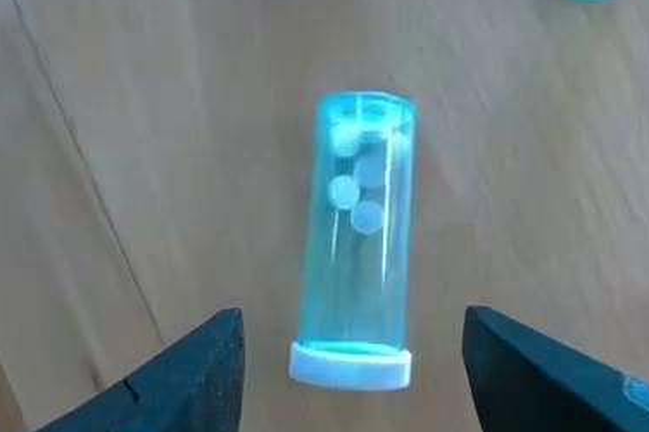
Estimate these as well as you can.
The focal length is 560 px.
Moving straight along its axis, the tool tip reaches the level of the green medicine bottle after 3 centimetres.
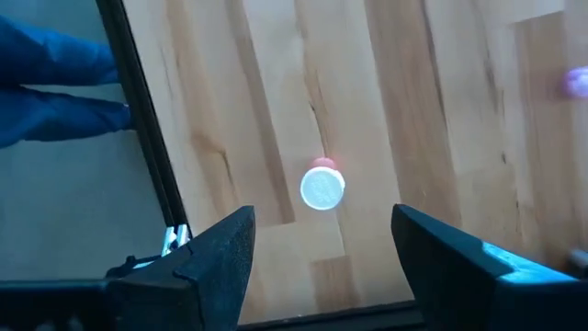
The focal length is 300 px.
Moving straight along its axis, the tool tip reaches the level of the upright white-capped reddish bottle after 7 centimetres.
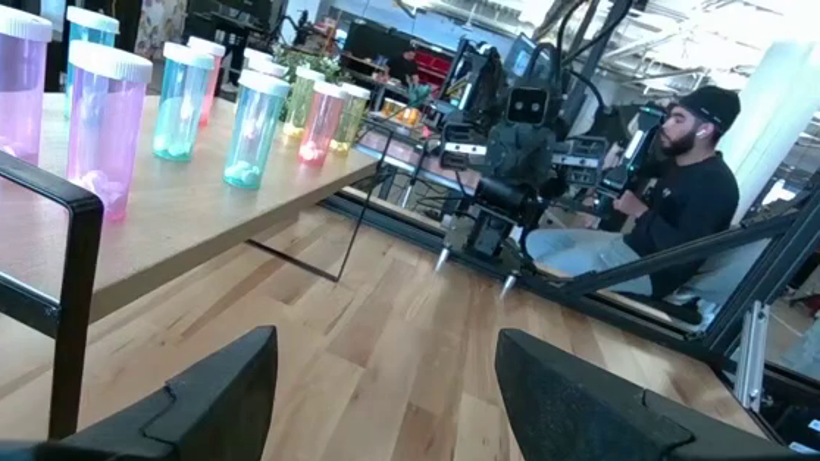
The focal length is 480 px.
Moving straight along its axis, the tool tip reaches the level of the bottles after 8 centimetres.
